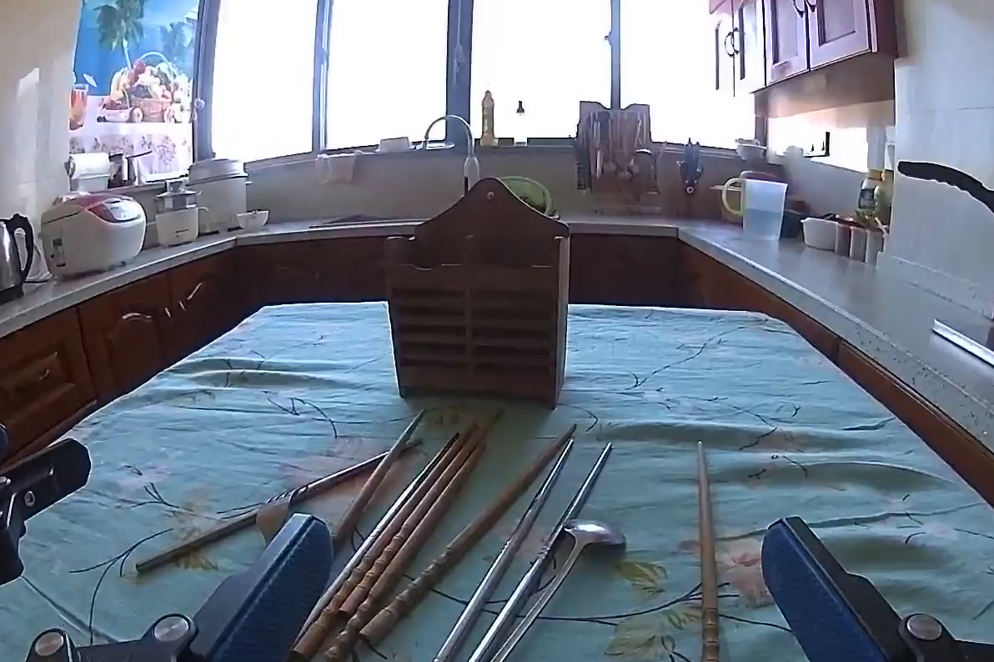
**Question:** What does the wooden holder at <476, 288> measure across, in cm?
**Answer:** I'd estimate 13.0 cm.

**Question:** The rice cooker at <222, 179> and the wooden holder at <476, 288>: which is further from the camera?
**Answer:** That would be the rice cooker.

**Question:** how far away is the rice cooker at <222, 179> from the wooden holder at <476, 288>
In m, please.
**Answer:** Approximately 1.579 m.

